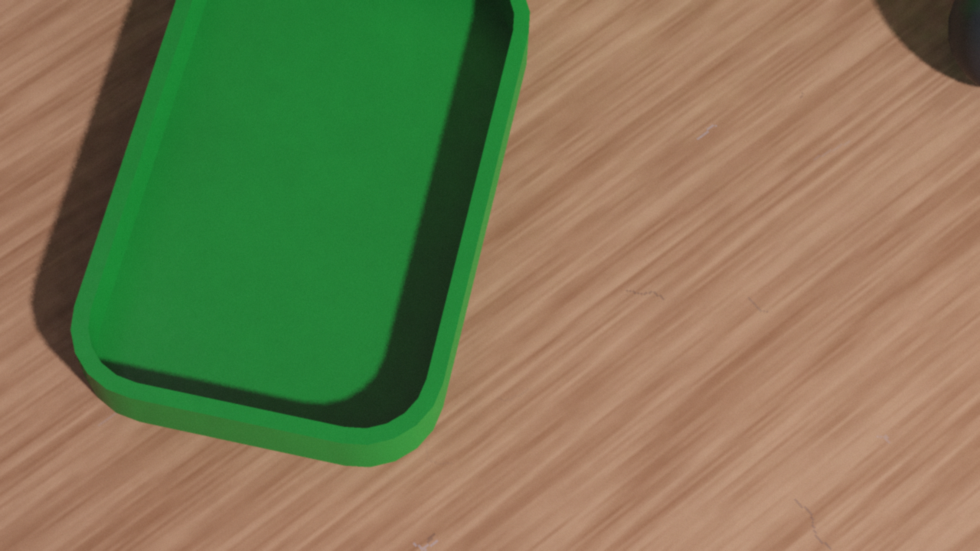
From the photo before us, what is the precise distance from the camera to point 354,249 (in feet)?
2.019

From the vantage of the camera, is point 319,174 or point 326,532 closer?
point 326,532

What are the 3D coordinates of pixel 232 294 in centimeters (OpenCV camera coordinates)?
(-7.7, 0.6, 60.8)

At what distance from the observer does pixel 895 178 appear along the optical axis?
63.3 cm

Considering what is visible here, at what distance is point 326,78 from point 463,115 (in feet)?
0.148

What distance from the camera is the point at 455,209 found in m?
0.622

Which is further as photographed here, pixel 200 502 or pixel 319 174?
pixel 319 174

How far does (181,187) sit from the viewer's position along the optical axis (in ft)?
2.043

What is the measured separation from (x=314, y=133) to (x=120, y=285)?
0.252ft

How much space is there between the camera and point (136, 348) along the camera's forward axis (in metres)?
0.600

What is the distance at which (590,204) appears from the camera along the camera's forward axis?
627mm

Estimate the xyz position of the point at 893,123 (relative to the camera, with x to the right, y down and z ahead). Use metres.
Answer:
(0.127, -0.048, 0.641)

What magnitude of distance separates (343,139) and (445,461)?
109mm

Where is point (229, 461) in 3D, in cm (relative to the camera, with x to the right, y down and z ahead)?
(-7.6, 5.4, 58.9)

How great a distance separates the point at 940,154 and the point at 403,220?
6.69 inches

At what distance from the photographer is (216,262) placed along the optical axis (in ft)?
2.010

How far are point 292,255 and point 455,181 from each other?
0.182 ft

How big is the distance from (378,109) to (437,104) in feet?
0.061

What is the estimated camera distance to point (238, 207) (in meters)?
0.620

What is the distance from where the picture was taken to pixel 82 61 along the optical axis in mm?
644

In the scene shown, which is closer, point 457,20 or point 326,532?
point 326,532
